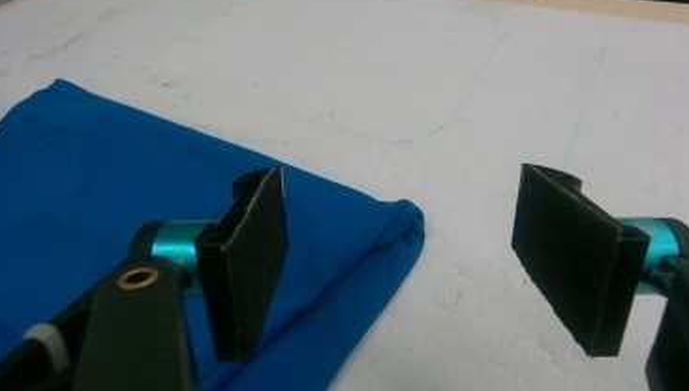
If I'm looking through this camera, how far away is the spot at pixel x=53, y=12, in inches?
Estimated at 19.8 inches.
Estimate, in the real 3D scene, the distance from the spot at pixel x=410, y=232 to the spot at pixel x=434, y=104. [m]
Looks like 0.110 meters.
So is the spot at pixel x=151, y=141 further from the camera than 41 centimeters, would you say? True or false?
False.
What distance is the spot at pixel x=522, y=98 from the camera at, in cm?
Around 25.8 centimeters.
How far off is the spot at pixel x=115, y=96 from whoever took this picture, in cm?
Somewhere near 34.1 centimeters.
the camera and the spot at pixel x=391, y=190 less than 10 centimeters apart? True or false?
False.
